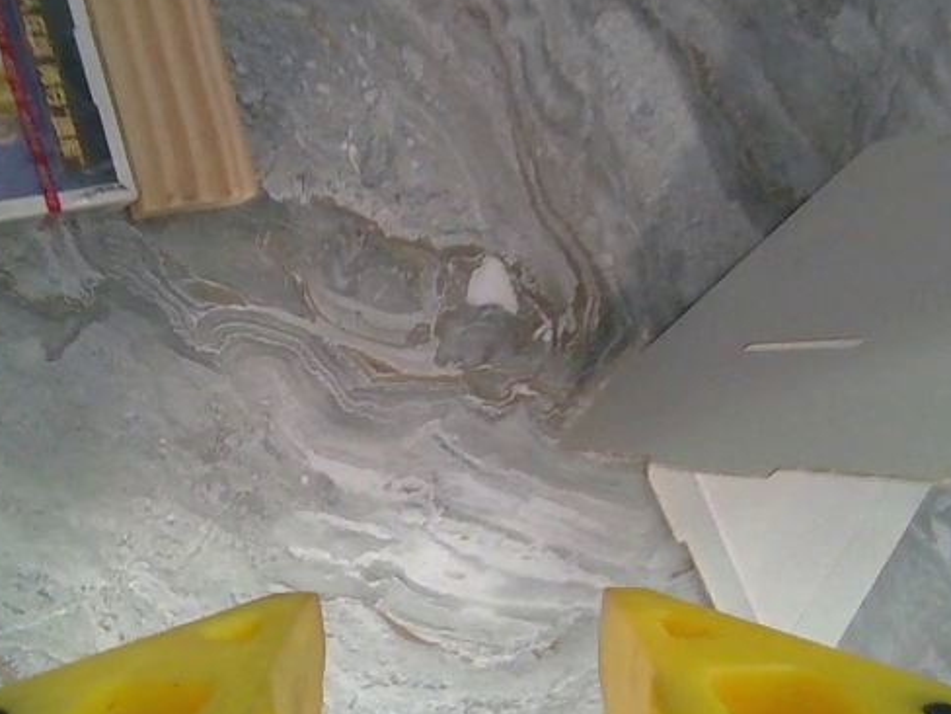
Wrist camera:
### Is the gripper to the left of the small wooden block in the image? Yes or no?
no

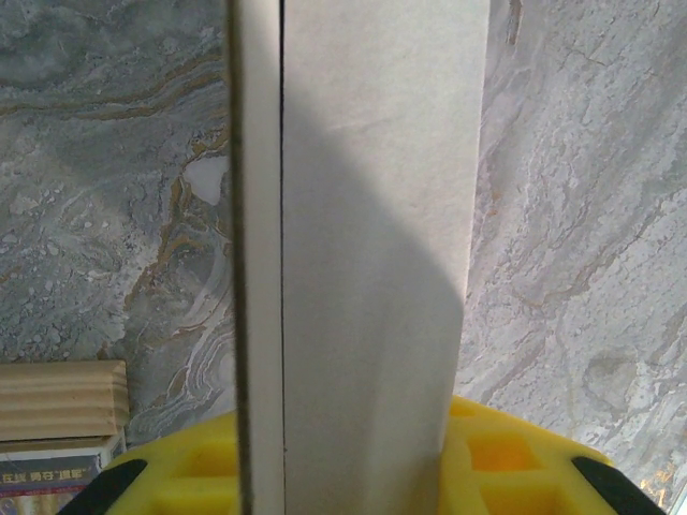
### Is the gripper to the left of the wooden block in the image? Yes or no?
no

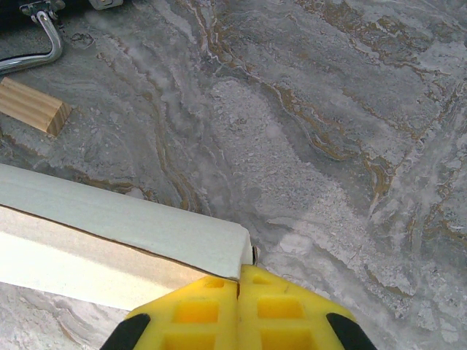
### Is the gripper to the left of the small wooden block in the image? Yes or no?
no

